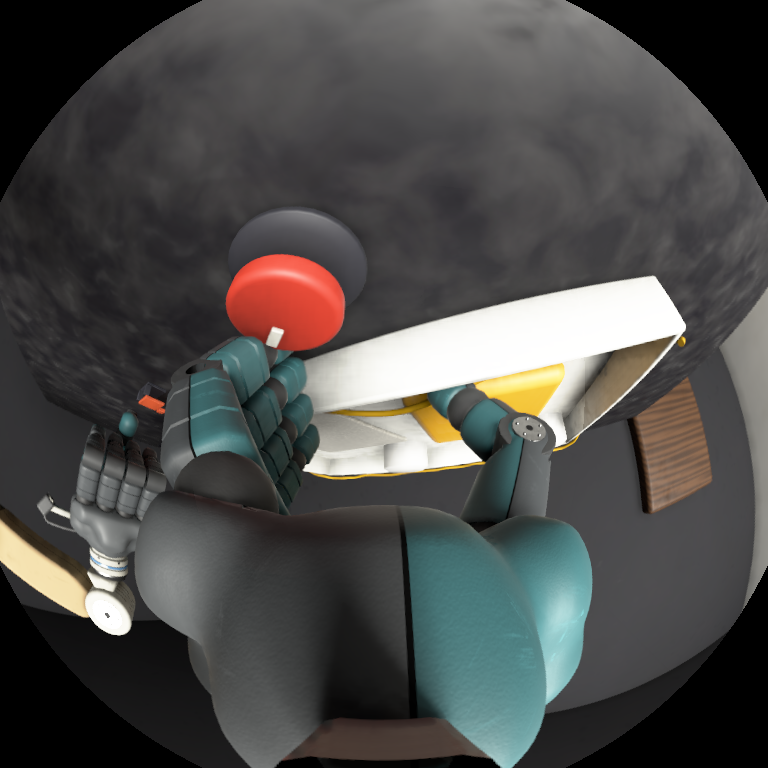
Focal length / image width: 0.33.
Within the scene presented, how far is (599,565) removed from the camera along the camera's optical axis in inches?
18.61

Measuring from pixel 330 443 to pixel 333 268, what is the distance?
38.1 cm

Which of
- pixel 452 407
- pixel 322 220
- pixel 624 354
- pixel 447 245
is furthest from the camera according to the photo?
pixel 624 354

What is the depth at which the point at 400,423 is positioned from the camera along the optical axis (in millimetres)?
366

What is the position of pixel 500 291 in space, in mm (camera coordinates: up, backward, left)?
(59, -143, -74)

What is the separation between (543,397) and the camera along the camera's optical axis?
220 millimetres

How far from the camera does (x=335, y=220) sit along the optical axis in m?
0.095

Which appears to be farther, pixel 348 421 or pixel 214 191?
pixel 348 421

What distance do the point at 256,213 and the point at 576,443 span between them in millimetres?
973

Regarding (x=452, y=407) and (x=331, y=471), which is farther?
(x=331, y=471)

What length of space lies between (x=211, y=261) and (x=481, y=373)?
169mm

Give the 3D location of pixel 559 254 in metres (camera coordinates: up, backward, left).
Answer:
(0.075, -0.111, -0.102)

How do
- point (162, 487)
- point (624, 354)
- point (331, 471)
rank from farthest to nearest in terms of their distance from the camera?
point (331, 471), point (162, 487), point (624, 354)

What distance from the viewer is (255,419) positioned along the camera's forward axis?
11.3 cm

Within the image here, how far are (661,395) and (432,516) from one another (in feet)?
2.509

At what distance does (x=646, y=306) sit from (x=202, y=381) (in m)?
0.246

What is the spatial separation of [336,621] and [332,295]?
3.94 inches

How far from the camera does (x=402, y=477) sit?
0.915m

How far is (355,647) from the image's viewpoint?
15mm

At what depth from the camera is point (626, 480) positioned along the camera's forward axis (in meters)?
0.544

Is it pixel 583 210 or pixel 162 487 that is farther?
pixel 162 487

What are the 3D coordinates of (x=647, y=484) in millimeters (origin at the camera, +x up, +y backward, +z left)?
(-327, -464, -856)

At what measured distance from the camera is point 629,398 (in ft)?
1.173
